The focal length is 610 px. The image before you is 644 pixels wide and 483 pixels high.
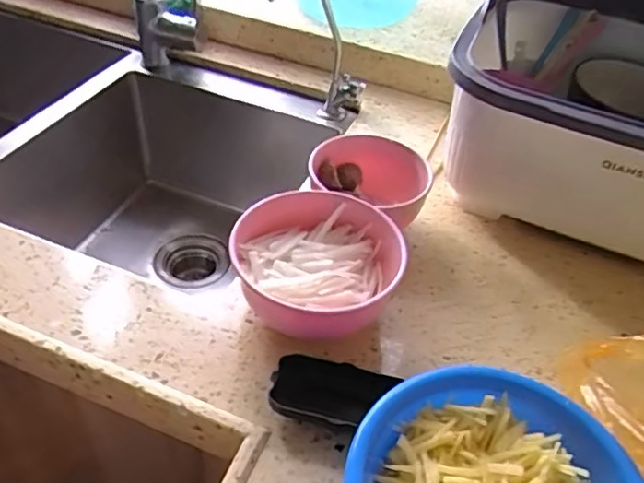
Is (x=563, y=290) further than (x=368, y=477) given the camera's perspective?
Yes

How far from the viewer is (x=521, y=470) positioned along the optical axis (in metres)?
0.422

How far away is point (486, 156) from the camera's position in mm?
633

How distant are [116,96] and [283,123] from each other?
291mm

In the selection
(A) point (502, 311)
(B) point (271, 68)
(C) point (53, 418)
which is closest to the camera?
(A) point (502, 311)

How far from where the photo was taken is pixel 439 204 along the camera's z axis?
714mm

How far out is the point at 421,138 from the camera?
2.696 feet

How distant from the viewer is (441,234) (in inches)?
26.47

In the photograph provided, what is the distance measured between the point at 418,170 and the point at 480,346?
19.9cm

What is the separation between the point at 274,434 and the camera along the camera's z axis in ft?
1.580

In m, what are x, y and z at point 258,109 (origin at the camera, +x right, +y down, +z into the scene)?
(-0.093, -0.193, 0.891)

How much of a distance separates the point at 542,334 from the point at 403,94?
0.462m

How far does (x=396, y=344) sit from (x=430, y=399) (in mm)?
109

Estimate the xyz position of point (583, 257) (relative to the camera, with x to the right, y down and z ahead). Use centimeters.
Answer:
(28.0, 1.7, 65.1)

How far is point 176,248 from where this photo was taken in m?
0.924

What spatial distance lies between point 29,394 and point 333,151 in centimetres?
43.4

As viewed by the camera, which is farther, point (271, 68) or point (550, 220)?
point (271, 68)

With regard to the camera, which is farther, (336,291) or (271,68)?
(271,68)

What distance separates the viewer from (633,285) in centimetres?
63.3

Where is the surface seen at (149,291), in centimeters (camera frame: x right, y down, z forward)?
(-16.4, 4.8, 58.4)

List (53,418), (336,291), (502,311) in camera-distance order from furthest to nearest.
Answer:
1. (53,418)
2. (502,311)
3. (336,291)

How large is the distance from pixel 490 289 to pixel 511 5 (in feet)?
1.251

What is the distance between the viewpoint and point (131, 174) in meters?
1.046
